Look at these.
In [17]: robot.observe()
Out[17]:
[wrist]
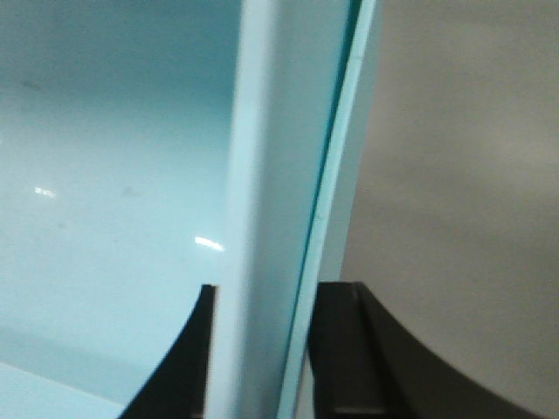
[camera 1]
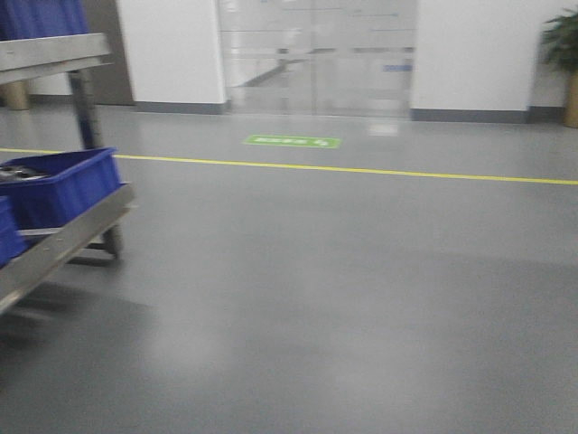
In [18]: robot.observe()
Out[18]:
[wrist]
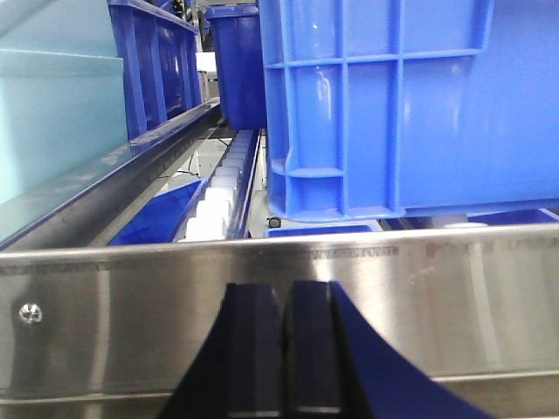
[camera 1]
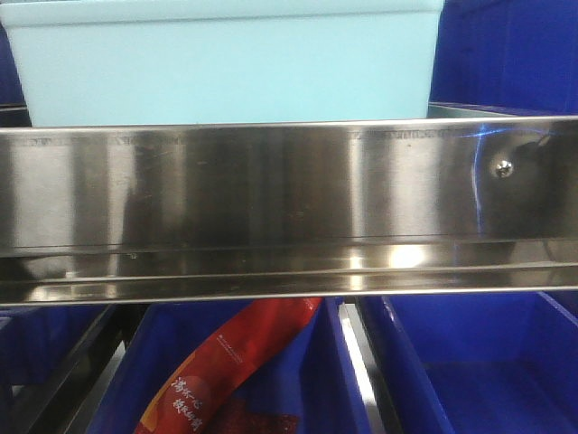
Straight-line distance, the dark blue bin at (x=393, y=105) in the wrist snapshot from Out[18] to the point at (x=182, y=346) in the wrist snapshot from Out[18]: 15.2 cm.
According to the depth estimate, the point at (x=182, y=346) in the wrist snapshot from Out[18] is 18.8 cm from the camera.
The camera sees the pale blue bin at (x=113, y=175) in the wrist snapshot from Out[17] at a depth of 20.2 cm.
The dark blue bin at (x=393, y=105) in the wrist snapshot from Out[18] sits 21.8 cm from the camera.
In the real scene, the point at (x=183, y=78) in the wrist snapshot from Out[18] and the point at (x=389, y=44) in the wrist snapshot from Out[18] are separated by 68.1 cm, point to point.
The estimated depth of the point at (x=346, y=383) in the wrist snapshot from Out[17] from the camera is 7.9 cm.
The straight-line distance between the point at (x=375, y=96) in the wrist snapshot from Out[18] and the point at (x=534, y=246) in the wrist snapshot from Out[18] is 9.9 cm.
